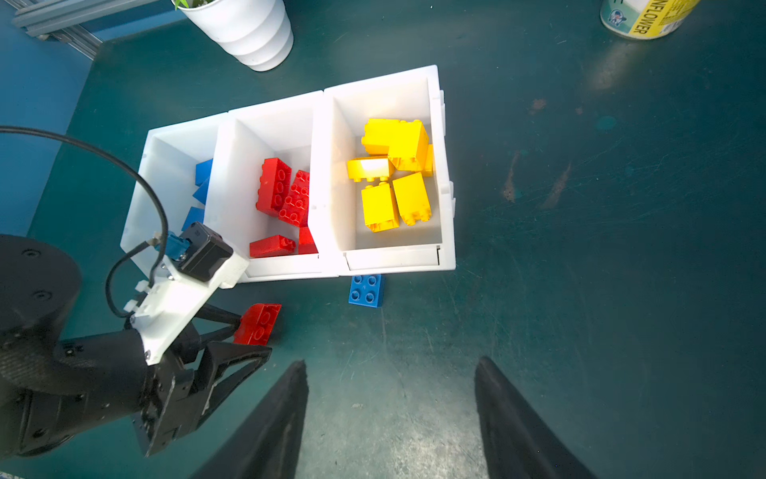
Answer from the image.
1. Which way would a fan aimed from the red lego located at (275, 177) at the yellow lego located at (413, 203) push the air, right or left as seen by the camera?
right
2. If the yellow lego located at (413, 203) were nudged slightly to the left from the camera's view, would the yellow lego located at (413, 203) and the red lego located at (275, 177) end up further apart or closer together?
closer together
